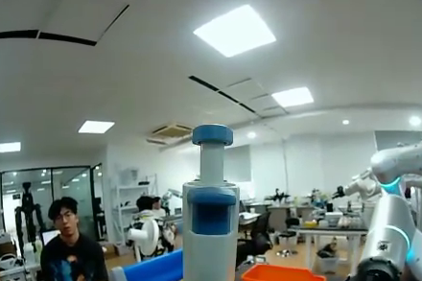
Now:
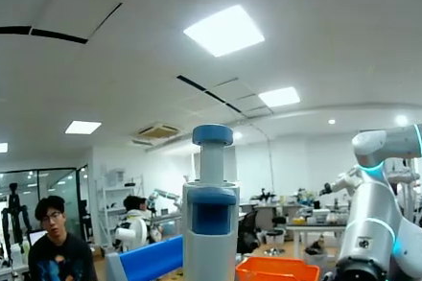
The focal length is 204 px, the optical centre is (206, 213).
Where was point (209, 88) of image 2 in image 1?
[222, 88]
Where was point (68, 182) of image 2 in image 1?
[82, 180]
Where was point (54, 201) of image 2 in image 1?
[66, 202]
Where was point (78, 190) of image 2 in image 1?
[92, 188]
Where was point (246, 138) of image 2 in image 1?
[261, 138]
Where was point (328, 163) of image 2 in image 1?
[342, 163]
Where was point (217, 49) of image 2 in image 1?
[228, 49]
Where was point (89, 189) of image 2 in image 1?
[103, 187]
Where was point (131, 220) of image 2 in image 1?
[144, 220]
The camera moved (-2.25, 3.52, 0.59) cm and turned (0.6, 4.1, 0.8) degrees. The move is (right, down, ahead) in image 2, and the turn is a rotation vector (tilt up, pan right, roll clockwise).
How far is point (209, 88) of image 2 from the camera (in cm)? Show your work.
Match in image 1: (222, 88)
Lens distortion: too large to triangulate
Depth by eye ≈ 252.2 cm
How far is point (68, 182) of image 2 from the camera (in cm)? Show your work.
Match in image 1: (82, 180)
Lens distortion: too large to triangulate
Depth by eye ≈ 483.7 cm
